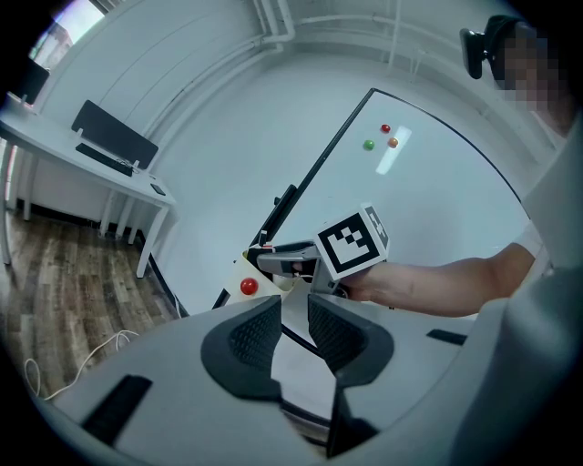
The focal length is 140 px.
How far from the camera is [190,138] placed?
1.057 m

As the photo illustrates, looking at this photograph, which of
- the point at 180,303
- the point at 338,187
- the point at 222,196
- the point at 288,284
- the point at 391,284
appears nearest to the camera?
the point at 391,284

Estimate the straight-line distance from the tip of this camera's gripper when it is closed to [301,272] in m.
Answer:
0.084

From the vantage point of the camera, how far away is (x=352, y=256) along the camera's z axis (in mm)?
141

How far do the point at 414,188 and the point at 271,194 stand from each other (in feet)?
1.277

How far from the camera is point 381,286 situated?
0.151 meters

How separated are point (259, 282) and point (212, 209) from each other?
0.327 meters

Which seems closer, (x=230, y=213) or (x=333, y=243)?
(x=333, y=243)

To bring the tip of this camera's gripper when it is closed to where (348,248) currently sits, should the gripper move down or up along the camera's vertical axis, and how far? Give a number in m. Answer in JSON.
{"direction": "up", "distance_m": 0.033}

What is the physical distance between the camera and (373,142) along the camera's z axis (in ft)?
1.066

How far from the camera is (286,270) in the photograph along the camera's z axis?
0.651ft

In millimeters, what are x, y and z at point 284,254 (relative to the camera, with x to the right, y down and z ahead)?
(-13, 37, 204)

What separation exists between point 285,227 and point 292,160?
0.199 metres

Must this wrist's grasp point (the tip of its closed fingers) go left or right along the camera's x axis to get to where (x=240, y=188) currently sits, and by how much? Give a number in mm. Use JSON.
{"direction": "left", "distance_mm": 176}

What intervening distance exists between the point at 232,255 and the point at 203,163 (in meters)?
0.454

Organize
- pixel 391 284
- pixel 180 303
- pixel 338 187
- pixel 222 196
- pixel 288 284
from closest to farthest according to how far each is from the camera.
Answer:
pixel 391 284 < pixel 288 284 < pixel 338 187 < pixel 222 196 < pixel 180 303

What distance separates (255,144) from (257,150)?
3.6 cm

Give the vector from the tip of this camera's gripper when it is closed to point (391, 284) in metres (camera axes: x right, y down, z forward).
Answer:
(0.114, 0.015, 0.034)

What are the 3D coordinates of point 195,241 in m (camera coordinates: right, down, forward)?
(-0.344, 0.041, 0.422)

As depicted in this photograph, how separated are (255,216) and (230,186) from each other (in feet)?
0.510

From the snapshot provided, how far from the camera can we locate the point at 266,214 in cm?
36.6

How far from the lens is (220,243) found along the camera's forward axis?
0.390 metres

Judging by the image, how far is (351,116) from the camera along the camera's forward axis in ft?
1.189

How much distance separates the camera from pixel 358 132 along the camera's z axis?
1.139 feet

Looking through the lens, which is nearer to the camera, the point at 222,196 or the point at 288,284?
the point at 288,284

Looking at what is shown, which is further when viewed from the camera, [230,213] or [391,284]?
[230,213]

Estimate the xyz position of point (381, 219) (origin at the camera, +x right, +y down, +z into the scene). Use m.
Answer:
(0.210, -0.024, 0.297)
